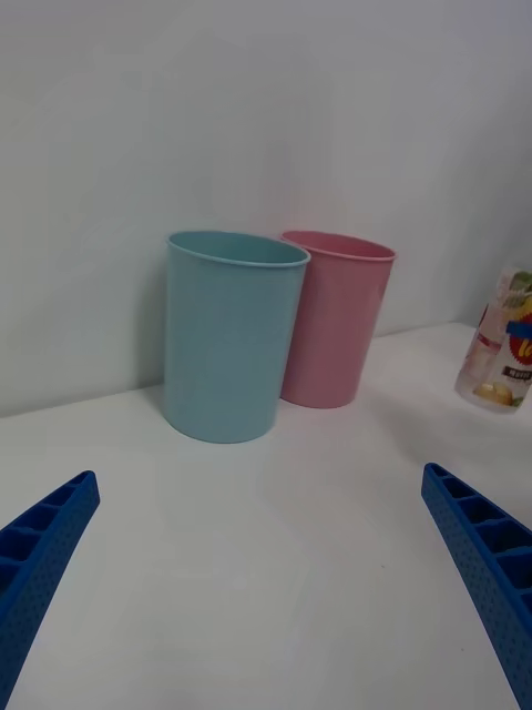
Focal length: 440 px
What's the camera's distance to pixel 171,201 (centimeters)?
Around 52.3 cm

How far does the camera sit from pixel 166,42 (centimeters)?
Around 45.6 cm

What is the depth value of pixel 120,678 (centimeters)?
Around 26.1 cm

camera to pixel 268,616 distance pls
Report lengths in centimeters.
Around 31.4 cm

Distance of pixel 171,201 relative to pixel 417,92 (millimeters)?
Around 463 mm

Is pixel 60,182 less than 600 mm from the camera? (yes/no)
Yes

